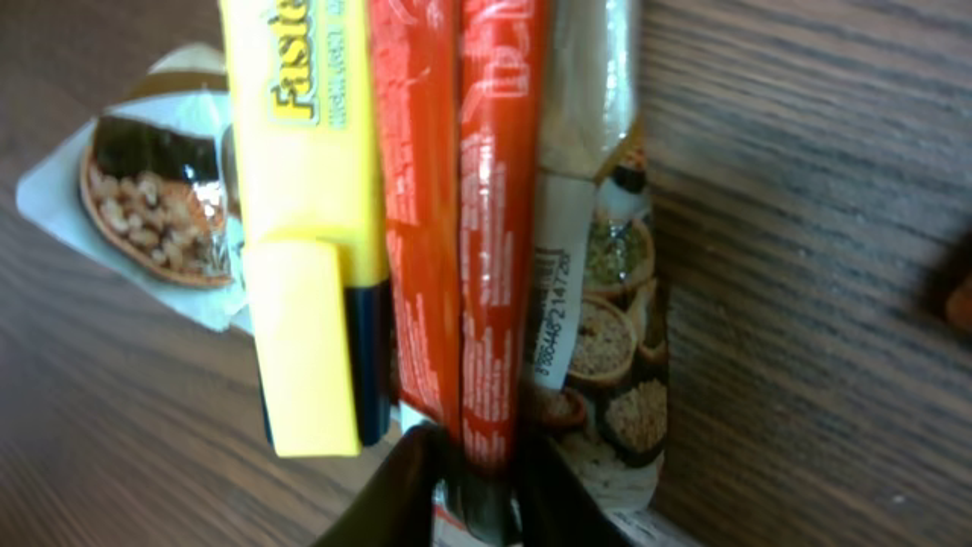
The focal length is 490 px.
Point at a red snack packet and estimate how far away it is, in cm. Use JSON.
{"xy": [504, 31], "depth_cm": 6.2}
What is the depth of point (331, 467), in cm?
13.9
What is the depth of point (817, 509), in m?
0.090
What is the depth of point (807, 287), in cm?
9.0
